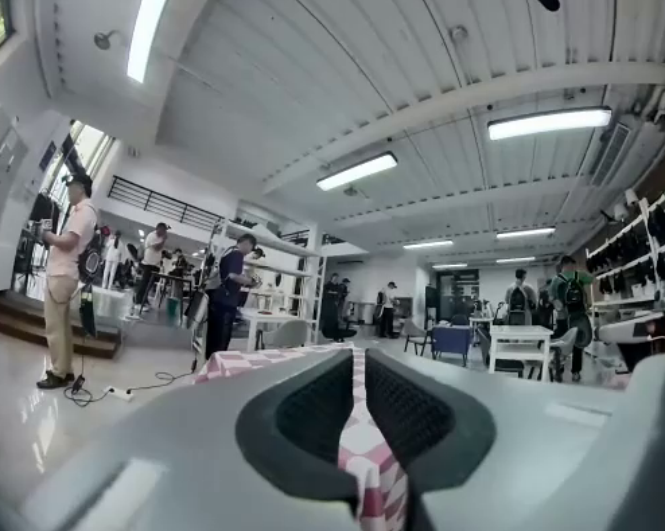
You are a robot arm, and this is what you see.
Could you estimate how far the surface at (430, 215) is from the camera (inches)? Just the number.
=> 150.0
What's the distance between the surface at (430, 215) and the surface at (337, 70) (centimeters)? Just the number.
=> 326.5
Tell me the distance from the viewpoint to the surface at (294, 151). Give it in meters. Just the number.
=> 2.577
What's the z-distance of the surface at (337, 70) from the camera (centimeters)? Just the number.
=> 134.7
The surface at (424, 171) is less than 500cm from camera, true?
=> yes
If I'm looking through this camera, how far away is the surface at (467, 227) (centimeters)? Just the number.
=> 405.4
